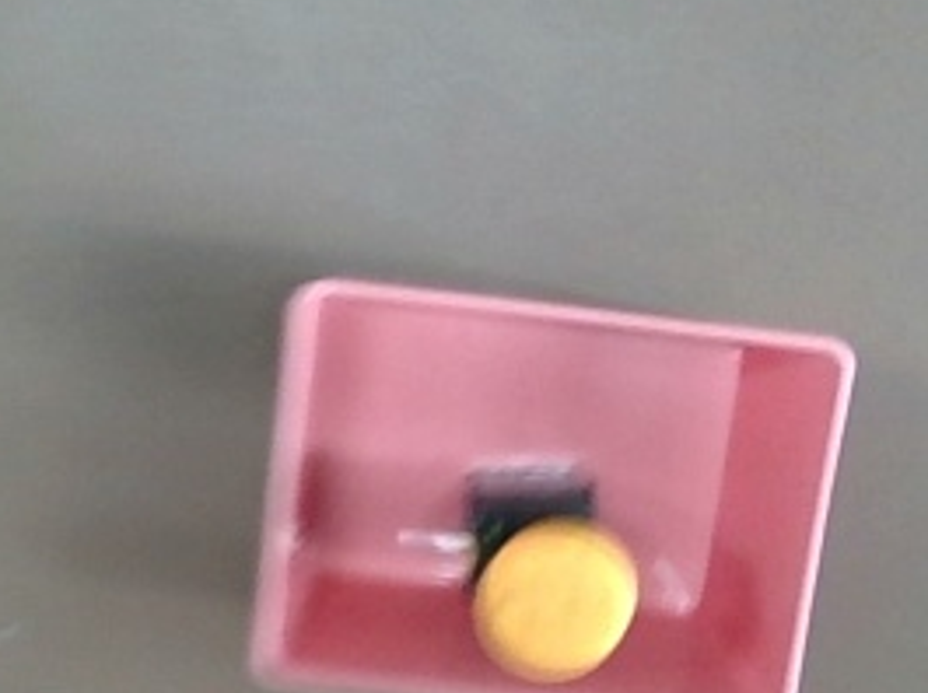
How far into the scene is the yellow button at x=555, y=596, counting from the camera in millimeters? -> Around 339 mm.
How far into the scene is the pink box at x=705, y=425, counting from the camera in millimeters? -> Around 421 mm.
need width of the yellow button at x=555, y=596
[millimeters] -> Around 43 mm.
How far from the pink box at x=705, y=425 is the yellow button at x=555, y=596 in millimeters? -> Around 109 mm.
